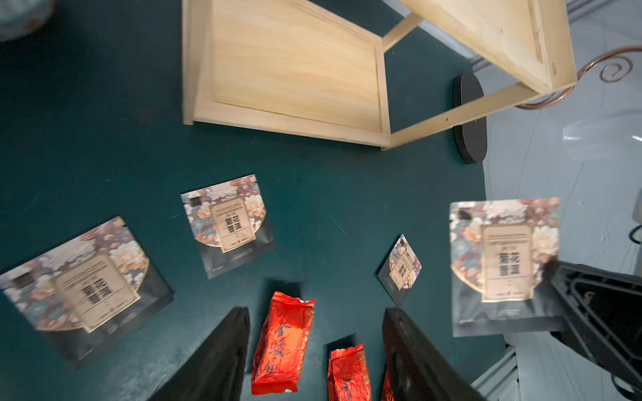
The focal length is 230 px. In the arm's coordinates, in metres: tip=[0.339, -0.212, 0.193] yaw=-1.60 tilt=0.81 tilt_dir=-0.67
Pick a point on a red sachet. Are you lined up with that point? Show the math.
Red sachet: at (348, 379)
Where the gripper would land, going straight down: (230, 265)
Offset right in the image ~ 0.146 m
Offset up in the image ~ -0.140 m
Image right, in the arm's axes = (cos(yaw), sin(yaw)) = (cos(-1.60), sin(-1.60)) = (-0.029, -1.000)
Image up, in the arm's axes = (-sin(yaw), cos(yaw)) = (1.000, -0.029)
Move = offset right * image right + offset up * image up = 0.146 * (-0.029, -1.000) + (-0.140) * (1.000, -0.029) = (-0.144, -0.142) m
Goal = tip + move = (0.339, -0.212) + (-0.144, -0.142) = (0.195, -0.354) m
Length of the move = sqrt((-0.144)**2 + (-0.142)**2) = 0.202 m
Lined up (within 0.02 m)? 0.202 >= 0.02, so no
